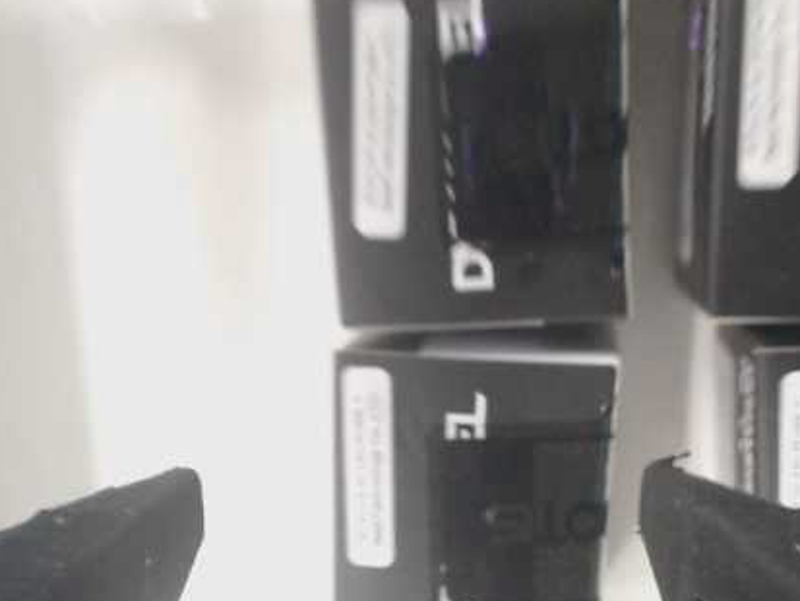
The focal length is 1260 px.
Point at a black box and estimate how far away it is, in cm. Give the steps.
Position in the image: (477, 103)
Edge pixels: (330, 158), (624, 158)
Apparent size = 624 − 330 = 294 px
Physical size ≈ 4.6 cm
Depth = focal length × physical size ÷ apparent size = 1260 × 4.6 ÷ 294 = 19.7 cm
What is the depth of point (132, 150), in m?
0.256
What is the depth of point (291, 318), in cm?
26.2
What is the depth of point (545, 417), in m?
0.207
